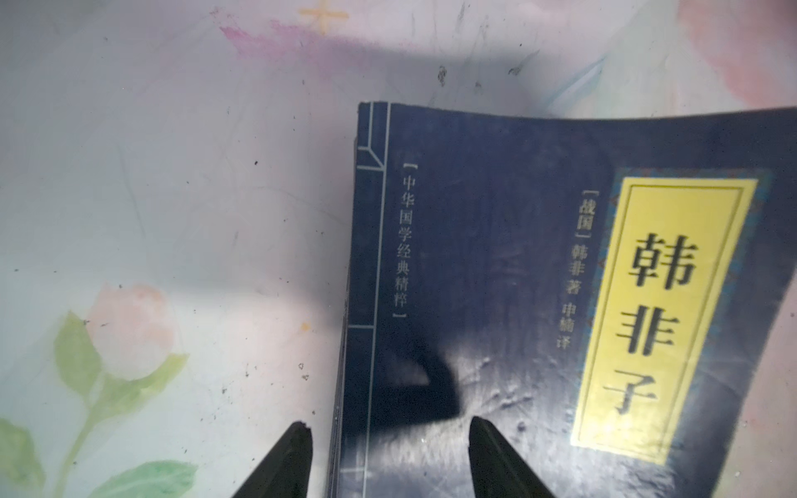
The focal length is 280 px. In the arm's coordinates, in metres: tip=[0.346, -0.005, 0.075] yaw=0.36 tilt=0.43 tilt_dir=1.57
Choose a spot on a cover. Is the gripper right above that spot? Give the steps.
Cover: at (517, 281)
Spot straight below the gripper: (385, 405)
Error right in the image ≈ 0.049 m
Error up in the image ≈ 0.045 m
Image right, in the arm's axes = (cos(yaw), sin(yaw)) = (cos(0.36), sin(0.36)) = (0.936, 0.352)
Image up, in the arm's axes = (-sin(yaw), cos(yaw)) = (-0.352, 0.936)
Move = error right × image right + error up × image up = 0.049 × (0.936, 0.352) + 0.045 × (-0.352, 0.936) = (0.030, 0.059) m
Goal = tip + move = (0.346, -0.005) + (0.030, 0.059) = (0.376, 0.054) m
Distance to move = √(0.030² + 0.059²) = 0.066 m
Lined up (within 0.02 m)? 0.066 ≥ 0.02, so no
